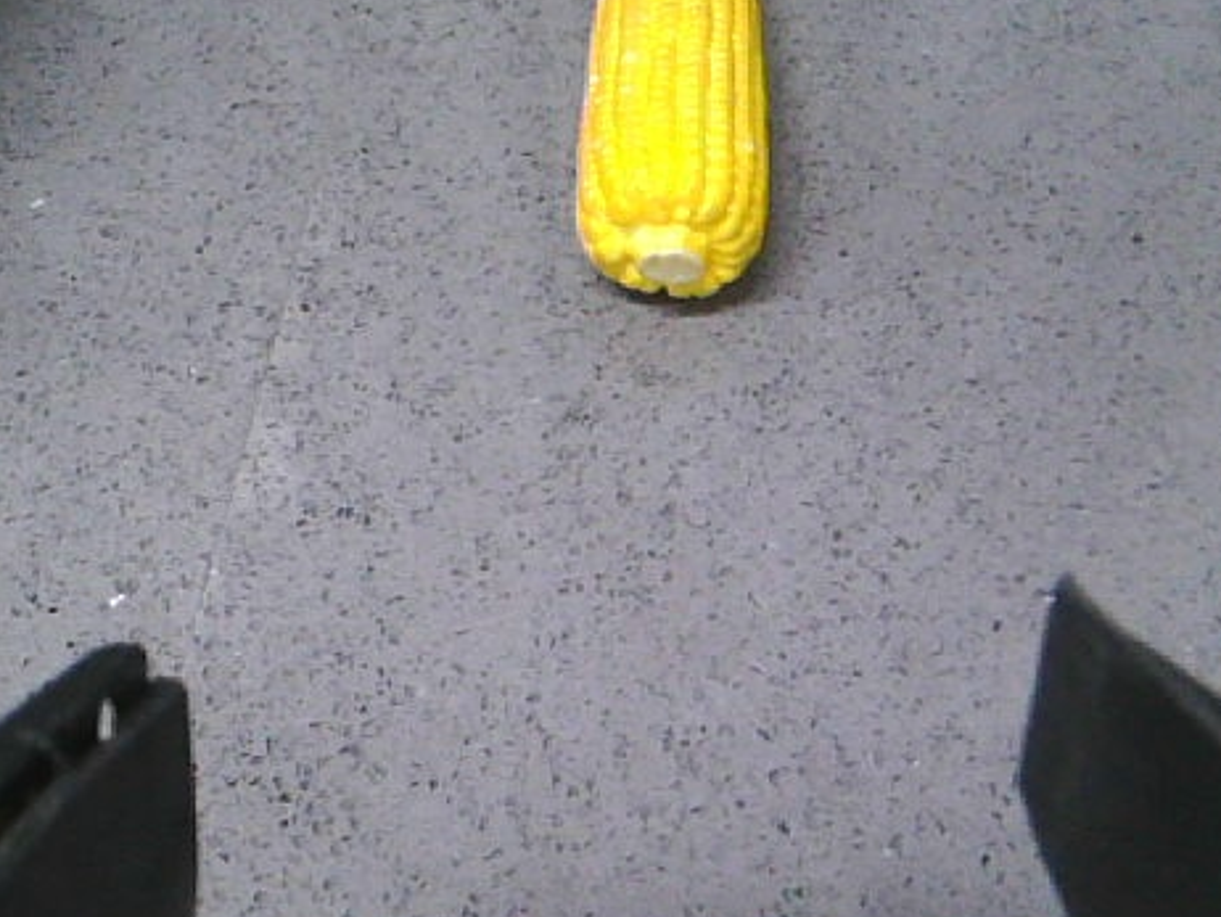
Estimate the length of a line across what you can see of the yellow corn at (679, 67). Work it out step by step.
Real size ≈ 4.8 cm
Opposite edges: (590, 67), (762, 67)
Size in the image = 762 − 590 = 172 px
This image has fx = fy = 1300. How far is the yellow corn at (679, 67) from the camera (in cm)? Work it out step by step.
Depth = focal length × real size / size in the image = 1300 × 4.8 / 172 = 36.3 cm
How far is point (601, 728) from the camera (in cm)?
29.2
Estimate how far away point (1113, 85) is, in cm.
40.8
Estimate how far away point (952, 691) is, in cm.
29.6
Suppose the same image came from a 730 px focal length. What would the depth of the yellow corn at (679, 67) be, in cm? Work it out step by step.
Depth = focal length × real size / size in the image = 730 × 4.8 / 172 = 20.4 cm
